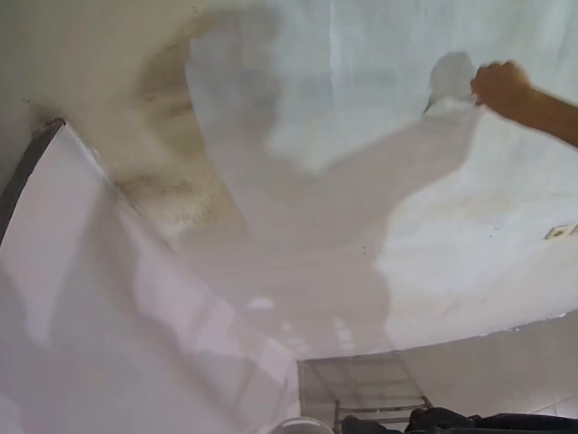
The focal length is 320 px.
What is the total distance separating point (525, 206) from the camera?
713 mm

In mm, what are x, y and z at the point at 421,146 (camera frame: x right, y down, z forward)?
(248, -136, 569)

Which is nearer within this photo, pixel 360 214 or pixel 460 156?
pixel 460 156

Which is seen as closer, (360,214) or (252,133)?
(252,133)

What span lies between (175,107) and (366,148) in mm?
359

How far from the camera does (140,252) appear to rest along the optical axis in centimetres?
70.8

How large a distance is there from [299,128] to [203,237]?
41.1 centimetres

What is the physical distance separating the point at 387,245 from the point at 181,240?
0.56 metres

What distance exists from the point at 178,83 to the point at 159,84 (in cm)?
3.5

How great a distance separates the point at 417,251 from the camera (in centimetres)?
91.8

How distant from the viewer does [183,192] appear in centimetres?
69.9

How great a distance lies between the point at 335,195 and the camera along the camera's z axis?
0.70 meters

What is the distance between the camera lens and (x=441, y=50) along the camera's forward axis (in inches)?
15.97

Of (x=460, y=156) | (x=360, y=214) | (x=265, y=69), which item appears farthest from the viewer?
(x=360, y=214)

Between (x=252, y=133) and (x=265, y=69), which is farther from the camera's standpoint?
(x=252, y=133)

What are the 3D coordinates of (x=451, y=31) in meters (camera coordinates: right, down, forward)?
(0.224, -0.279, 0.376)

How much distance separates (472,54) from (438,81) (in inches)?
2.96

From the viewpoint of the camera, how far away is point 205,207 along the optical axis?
0.74 m

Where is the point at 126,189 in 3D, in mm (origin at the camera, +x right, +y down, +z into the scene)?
(-386, -63, 694)

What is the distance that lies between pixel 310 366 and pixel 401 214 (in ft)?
5.53

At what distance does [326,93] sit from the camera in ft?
1.62

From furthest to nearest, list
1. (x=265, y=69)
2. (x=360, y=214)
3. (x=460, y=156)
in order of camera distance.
(x=360, y=214) > (x=460, y=156) > (x=265, y=69)

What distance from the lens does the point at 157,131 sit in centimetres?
56.3
